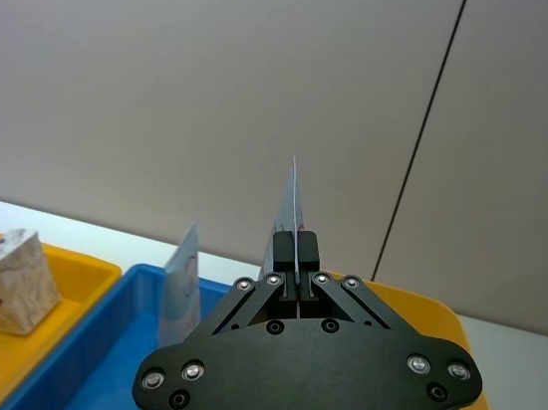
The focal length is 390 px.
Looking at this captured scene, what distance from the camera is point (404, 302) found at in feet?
1.452

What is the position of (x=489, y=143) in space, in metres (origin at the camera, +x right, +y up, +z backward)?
(0.285, 0.081, -0.506)

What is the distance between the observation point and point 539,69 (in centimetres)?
45.7

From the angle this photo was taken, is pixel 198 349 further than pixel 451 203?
No

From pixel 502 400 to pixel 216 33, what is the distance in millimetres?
590

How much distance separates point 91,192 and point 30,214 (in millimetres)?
117

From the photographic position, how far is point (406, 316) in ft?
1.464

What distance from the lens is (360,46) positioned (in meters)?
0.478

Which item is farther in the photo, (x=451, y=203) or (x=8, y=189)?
(x=8, y=189)

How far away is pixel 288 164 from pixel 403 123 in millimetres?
168

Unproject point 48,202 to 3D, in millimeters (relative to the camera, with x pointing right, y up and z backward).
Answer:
(-388, 5, -675)

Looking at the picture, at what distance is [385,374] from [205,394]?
0.152 feet

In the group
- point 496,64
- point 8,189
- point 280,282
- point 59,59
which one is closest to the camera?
point 280,282

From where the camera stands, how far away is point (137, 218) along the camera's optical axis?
2.165 ft

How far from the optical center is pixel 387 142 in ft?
1.736

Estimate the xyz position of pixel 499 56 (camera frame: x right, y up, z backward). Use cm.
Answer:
(27.2, 18.0, -45.7)

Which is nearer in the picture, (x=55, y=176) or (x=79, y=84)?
(x=79, y=84)

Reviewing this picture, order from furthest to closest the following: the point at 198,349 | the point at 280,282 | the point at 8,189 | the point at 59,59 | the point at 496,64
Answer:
the point at 8,189 > the point at 59,59 > the point at 496,64 > the point at 280,282 > the point at 198,349

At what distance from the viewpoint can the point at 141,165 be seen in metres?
0.611

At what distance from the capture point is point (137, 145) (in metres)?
0.595

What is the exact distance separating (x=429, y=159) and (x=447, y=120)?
57mm

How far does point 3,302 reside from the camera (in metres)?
0.408

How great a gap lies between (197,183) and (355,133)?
9.85 inches
